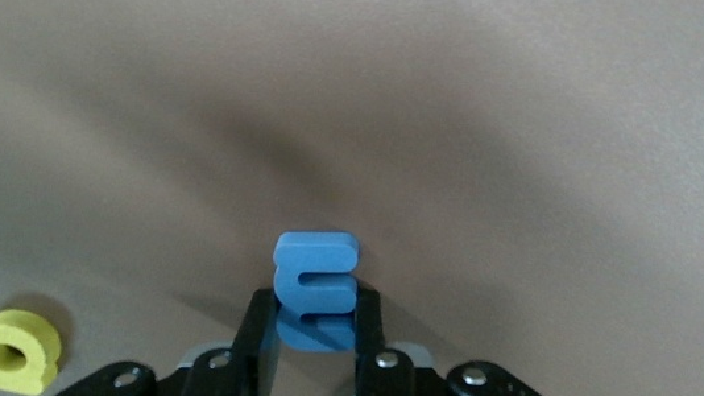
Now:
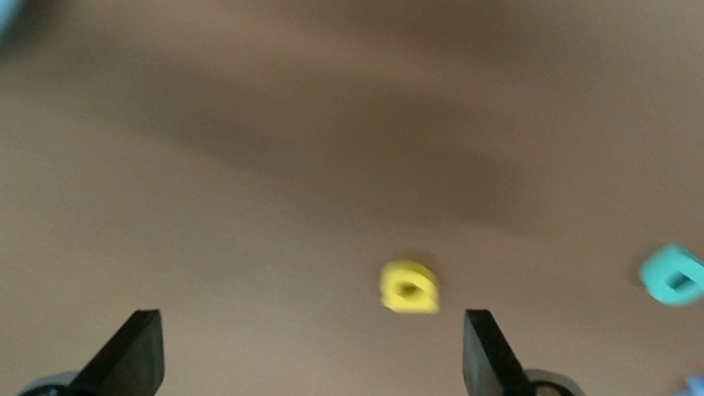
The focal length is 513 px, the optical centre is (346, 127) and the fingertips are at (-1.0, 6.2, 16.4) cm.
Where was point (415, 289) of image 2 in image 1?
[18, 356]
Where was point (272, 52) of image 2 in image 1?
out of view
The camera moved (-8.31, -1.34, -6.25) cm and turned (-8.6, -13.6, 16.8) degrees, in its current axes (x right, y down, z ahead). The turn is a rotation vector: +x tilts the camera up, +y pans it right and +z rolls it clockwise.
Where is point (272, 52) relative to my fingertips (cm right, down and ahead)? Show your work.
Same point in image 1: out of view, so can't triangulate
Depth by eye ~ 20.7 cm
Right of the camera = (x - centre x) * depth / focal length = (272 - 346) * 20.7 / 513 = -3.0 cm
Down from the camera = (y - centre y) * depth / focal length = (52 - 127) * 20.7 / 513 = -3.0 cm
Offset = (right, down, depth) - fingertips = (-3.0, -3.0, 20.7) - (-1.0, 6.2, 16.4) = (-2.0, -9.2, 4.3) cm
Between the fingers? no
